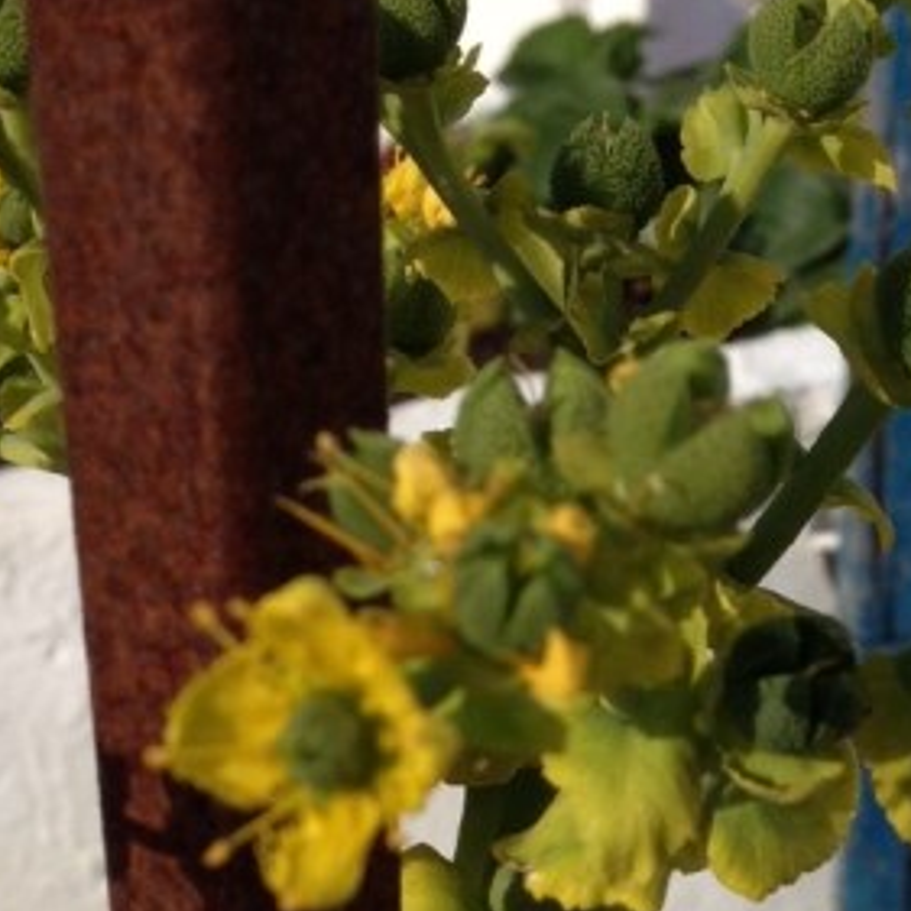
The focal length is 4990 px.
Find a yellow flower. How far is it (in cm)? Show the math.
Pixel: (303, 744)
Edge pixels: (283, 585), (322, 906)
Apparent span = √((322 - 283)² + (906 - 585)²) = 323 px
Physical span ≈ 1.5 cm
Depth = focal length · physical span / apparent span = 4990 · 1.5 / 323 = 23.2 cm
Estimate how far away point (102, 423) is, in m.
0.26
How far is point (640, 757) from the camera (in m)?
0.25
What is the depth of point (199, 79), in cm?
25.0
